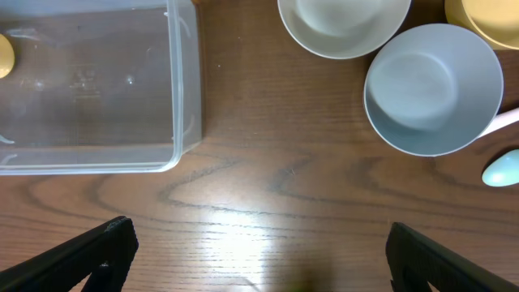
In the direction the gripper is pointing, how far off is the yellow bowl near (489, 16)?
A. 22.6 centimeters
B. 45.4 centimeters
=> A
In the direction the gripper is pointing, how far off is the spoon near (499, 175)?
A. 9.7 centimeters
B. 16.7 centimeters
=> B
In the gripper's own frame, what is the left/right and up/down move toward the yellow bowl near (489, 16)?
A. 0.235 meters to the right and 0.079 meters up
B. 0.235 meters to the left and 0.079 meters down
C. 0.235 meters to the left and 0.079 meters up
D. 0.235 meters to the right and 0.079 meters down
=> A
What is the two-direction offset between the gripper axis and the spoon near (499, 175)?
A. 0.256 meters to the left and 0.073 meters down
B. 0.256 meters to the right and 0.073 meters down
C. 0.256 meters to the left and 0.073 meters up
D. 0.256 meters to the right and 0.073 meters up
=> B
